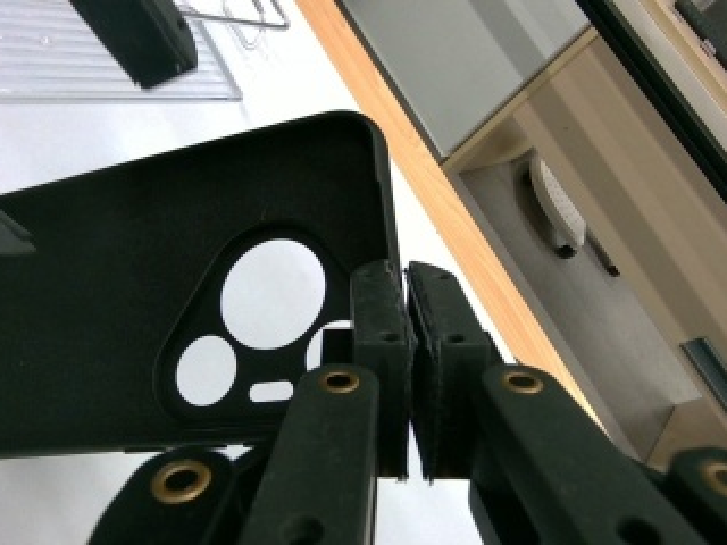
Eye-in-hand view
distance between the tray at pixel <46, 53> and the case at pixel <103, 307>: 26cm
camera depth of the tray at pixel <46, 53>: 30cm
the case at pixel <103, 307> range from camera: 12cm
